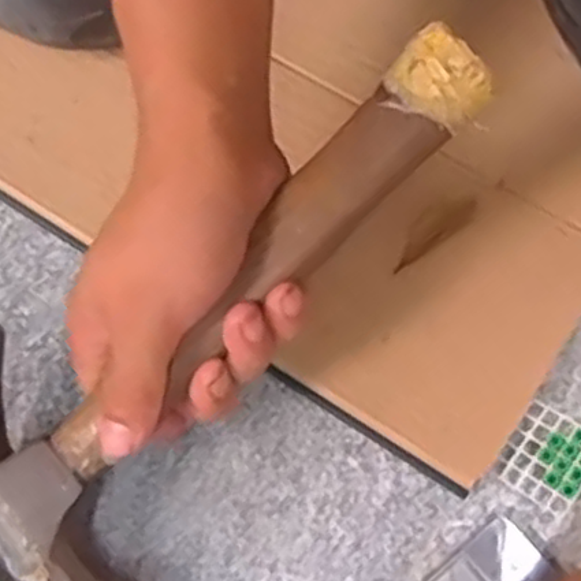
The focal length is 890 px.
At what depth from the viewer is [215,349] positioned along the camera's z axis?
35.9 centimetres

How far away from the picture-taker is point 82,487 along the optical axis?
0.367 m

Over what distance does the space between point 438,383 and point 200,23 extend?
19.1cm

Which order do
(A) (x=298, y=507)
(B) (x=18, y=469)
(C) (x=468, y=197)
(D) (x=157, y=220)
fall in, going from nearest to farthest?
(D) (x=157, y=220)
(B) (x=18, y=469)
(A) (x=298, y=507)
(C) (x=468, y=197)

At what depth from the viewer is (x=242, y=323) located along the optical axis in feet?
1.127

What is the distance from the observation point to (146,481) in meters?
0.409

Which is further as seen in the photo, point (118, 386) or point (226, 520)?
point (226, 520)

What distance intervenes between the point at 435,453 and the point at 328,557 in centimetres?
6.7

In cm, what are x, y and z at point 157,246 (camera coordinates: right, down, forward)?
(-4.9, -1.6, 33.0)

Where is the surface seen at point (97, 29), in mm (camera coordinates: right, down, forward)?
(-98, -132, 459)

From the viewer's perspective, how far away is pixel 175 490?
409mm

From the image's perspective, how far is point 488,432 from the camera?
403 millimetres

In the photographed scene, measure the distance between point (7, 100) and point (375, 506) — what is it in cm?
28.5

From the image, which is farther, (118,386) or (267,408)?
(267,408)

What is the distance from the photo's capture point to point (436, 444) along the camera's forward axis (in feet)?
1.316

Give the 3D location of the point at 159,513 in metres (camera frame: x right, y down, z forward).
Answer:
(-0.060, 0.102, 0.403)

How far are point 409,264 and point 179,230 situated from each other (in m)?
0.143

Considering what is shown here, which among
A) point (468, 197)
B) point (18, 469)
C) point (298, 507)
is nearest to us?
point (18, 469)

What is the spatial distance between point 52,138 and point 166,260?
0.168 meters

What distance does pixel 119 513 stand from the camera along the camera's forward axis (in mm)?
401

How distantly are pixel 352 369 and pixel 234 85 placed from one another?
145mm

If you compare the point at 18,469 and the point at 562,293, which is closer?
the point at 18,469

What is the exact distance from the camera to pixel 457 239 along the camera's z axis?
17.24 inches
